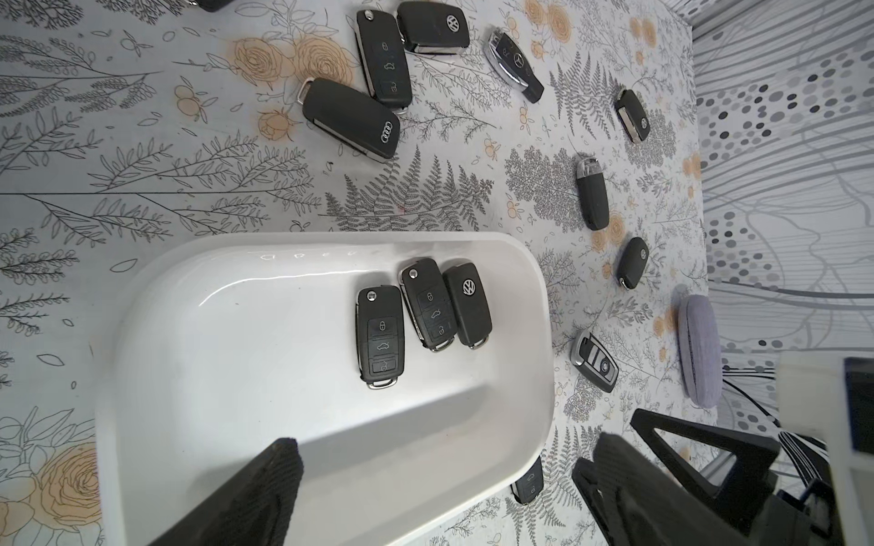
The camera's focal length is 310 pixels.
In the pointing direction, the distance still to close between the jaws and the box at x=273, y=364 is 0.09m.
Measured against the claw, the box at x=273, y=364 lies left.
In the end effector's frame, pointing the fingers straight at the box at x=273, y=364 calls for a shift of 0.11m to the left and 0.05m down.
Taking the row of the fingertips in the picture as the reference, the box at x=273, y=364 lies above it.
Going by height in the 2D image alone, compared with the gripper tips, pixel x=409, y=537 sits lower.
